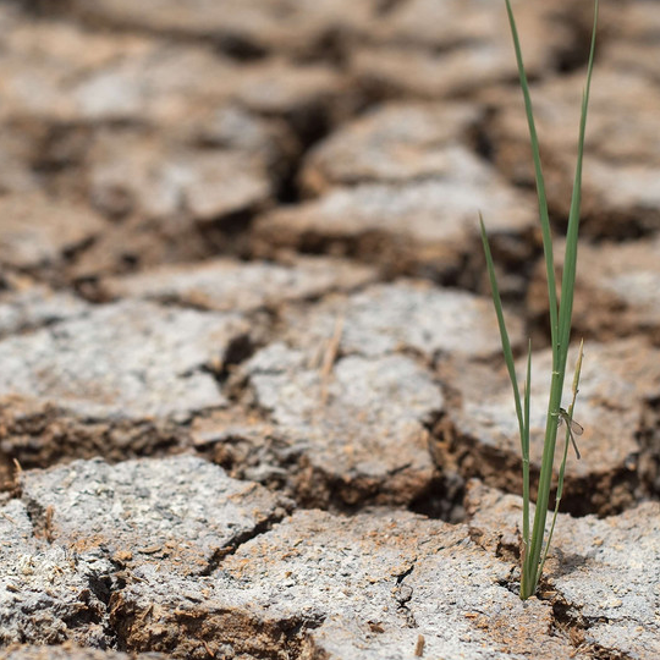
<question>Check whether the distance from the camera to the green grass blade near (x=502, y=330) exceeds 500 mm. Yes or no?</question>
<answer>No</answer>
<question>Tell me whether point (x=612, y=622) is closer to the camera than the dry soil chunk near (x=111, y=83). Yes or no?</question>
<answer>Yes</answer>
<question>Nearer to camera: point (x=473, y=614), or point (x=81, y=374)?</question>
<answer>point (x=473, y=614)</answer>
<question>Less than 1000 mm from the camera: is that where point (x=298, y=87) is? Yes or no?</question>
<answer>Yes</answer>
